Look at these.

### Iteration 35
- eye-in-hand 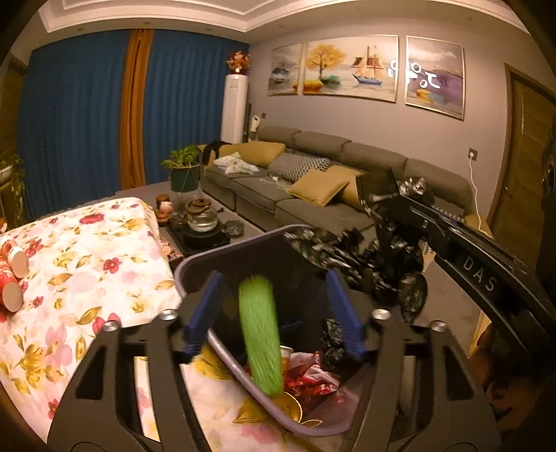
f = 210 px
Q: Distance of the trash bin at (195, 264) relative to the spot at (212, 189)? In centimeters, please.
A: 231 centimetres
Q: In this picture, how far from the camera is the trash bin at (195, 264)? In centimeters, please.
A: 22 centimetres
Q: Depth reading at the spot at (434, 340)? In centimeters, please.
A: 5 centimetres

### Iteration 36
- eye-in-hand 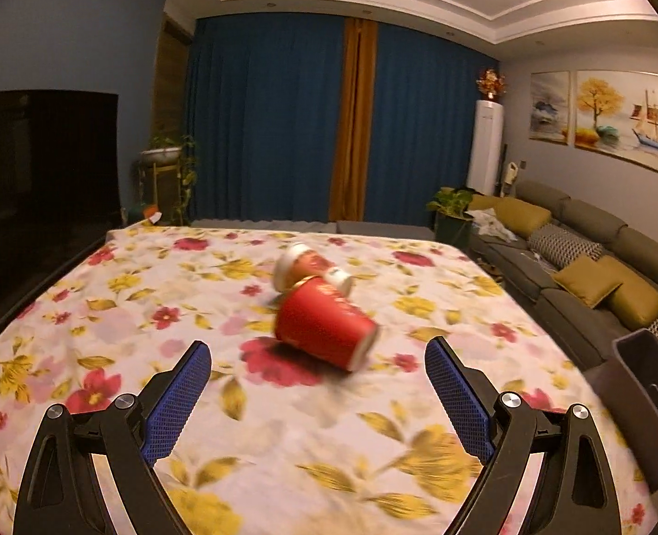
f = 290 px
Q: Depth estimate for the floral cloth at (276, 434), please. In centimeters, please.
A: 18 centimetres
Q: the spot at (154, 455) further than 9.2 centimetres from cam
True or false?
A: false
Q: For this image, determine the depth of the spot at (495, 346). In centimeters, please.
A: 29 centimetres
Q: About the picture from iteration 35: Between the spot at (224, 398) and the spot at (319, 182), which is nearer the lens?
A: the spot at (224, 398)
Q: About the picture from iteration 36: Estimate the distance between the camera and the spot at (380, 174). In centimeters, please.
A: 292 centimetres
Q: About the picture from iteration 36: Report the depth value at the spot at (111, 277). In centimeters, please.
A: 35 centimetres
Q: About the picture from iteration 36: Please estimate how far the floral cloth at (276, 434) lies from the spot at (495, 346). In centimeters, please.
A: 27 centimetres
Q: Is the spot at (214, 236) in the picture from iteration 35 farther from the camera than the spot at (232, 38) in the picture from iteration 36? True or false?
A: false
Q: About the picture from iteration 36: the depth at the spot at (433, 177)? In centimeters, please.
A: 297 centimetres
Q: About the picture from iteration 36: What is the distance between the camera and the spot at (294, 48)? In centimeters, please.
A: 227 centimetres
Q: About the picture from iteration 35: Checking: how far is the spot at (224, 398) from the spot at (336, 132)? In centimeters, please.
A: 237 centimetres
